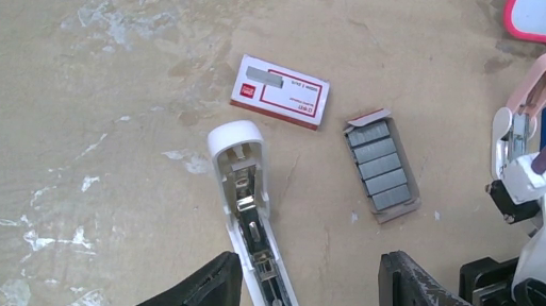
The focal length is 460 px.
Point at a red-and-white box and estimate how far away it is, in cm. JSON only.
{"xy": [275, 90], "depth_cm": 34.0}
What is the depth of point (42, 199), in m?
0.304
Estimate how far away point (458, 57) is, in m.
0.405
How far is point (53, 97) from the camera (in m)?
0.314
